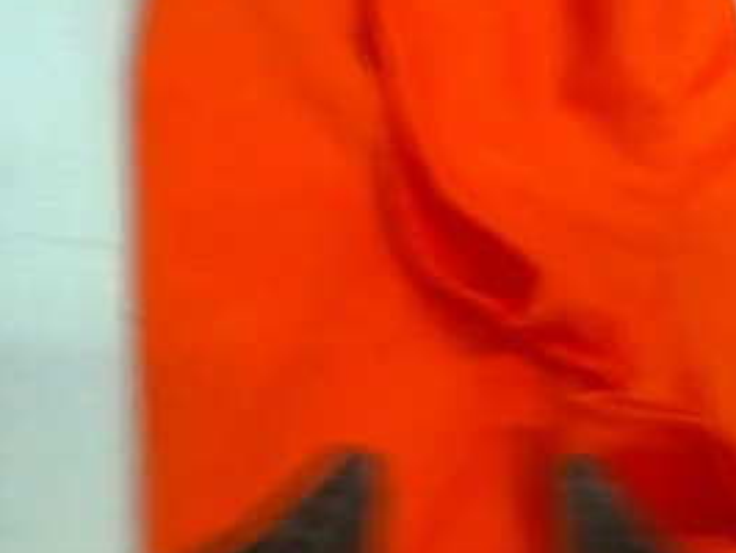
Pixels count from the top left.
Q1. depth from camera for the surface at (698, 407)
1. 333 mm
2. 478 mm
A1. 1. 333 mm

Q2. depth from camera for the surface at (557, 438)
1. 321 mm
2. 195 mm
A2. 1. 321 mm

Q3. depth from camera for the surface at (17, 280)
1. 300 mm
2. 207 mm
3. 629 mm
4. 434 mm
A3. 1. 300 mm

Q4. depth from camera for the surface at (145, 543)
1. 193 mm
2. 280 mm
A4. 2. 280 mm

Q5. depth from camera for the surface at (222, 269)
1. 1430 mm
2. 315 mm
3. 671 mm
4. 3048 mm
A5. 2. 315 mm

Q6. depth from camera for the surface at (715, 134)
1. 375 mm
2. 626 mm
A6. 1. 375 mm

